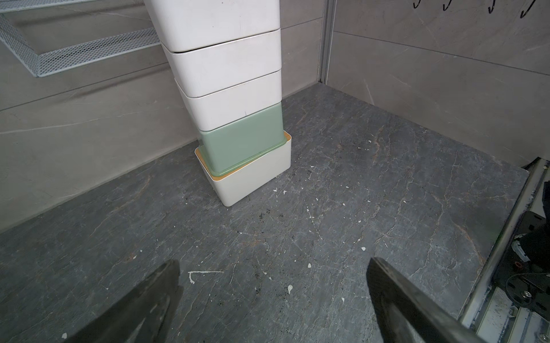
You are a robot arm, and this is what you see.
Looking at this frame, how far are the fingertips from the sage green box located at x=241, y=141?
A) 31.4 centimeters B) 20.8 centimeters
A
